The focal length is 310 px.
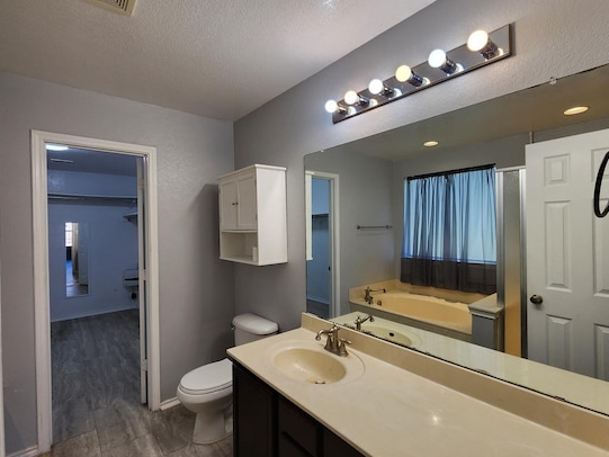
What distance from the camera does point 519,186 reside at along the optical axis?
1180 mm

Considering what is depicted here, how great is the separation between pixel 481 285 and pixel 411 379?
50 centimetres

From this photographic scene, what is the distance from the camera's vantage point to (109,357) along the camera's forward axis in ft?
11.1

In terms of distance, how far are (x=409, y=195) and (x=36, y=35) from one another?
6.69 feet

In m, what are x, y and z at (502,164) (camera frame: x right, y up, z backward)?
(0.78, 0.25, -1.22)

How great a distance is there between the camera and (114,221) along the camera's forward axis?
5328 millimetres

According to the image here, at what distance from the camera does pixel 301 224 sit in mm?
2162

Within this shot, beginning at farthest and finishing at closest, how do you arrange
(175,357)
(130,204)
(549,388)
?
1. (130,204)
2. (175,357)
3. (549,388)

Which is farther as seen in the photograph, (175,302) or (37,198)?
(175,302)

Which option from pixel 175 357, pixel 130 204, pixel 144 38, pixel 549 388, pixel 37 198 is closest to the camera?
pixel 549 388

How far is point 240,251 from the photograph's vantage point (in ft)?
8.76

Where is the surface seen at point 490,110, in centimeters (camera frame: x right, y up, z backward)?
(74, 47, -124)

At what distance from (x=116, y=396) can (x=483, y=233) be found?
300 centimetres

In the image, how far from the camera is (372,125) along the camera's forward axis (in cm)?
169

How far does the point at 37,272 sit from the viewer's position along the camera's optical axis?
1.95 meters

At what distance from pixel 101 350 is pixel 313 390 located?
3429 mm

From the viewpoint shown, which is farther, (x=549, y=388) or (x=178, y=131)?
(x=178, y=131)

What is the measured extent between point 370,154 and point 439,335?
3.17 ft

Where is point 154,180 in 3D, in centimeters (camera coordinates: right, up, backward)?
(-116, 37, -240)

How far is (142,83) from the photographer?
6.78 feet

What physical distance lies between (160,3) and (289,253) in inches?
61.5

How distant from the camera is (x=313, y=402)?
1.17m

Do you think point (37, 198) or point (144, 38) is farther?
point (37, 198)
